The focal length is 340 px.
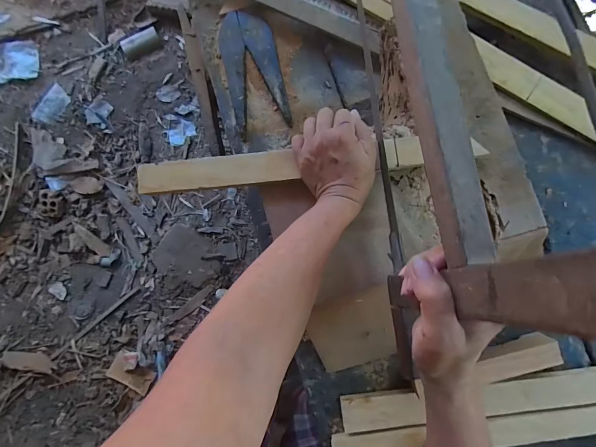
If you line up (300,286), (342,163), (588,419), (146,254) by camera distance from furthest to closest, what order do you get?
(146,254), (588,419), (342,163), (300,286)

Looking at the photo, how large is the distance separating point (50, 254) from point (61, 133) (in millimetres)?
458

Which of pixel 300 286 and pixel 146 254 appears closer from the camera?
pixel 300 286

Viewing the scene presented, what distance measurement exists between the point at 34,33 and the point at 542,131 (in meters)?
1.70

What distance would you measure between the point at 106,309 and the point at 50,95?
2.770ft

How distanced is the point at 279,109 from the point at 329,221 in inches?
12.76

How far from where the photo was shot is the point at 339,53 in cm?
59.2

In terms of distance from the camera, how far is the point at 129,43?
1.26 meters

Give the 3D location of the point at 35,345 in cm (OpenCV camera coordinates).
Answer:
(-94.2, 43.7, 127.4)

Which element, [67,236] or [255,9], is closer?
[255,9]

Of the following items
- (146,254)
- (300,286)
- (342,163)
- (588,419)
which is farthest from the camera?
(146,254)

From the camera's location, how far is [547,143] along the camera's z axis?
562 millimetres

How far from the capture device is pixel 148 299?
1.24 meters

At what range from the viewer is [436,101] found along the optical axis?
0.753 ft

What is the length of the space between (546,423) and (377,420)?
0.26 m

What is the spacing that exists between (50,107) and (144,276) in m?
0.75

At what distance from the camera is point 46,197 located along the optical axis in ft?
4.24

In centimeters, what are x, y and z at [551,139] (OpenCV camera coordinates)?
(43.2, -14.4, 56.1)

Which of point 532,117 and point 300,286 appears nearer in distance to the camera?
point 300,286

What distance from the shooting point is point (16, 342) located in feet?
4.23

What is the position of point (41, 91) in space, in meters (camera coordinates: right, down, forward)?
(-0.985, -0.512, 1.314)

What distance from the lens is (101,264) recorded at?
1285 millimetres

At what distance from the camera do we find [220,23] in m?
0.60
